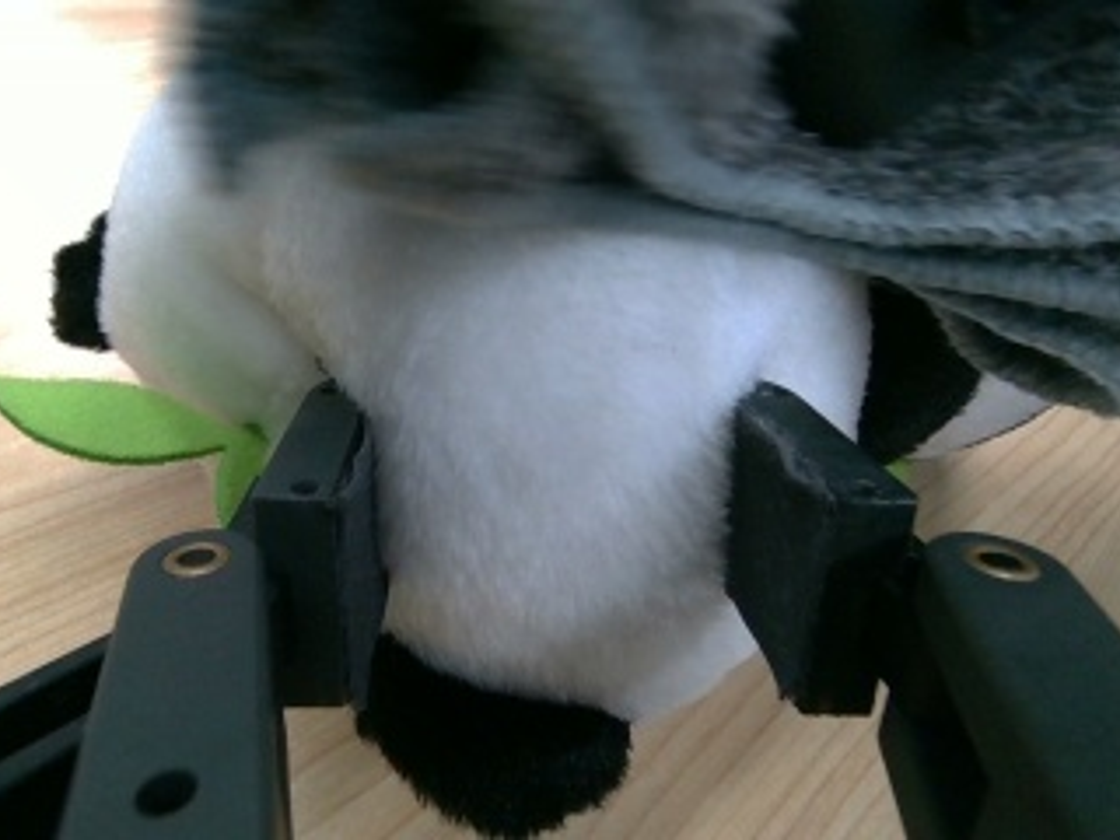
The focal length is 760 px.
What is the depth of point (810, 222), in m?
0.09
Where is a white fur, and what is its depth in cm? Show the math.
Pixel: (547, 351)
Edges: (404, 639), (506, 228)
Apparent span = √((506 − 404)² + (639 − 228)²) = 423 px
Physical span ≈ 5.7 cm
Depth = focal length × physical span / apparent span = 760 × 5.7 / 423 = 10.2 cm
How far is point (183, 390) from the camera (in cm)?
12.9
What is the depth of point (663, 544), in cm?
9.3
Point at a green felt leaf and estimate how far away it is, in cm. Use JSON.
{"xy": [106, 421], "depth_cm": 12.8}
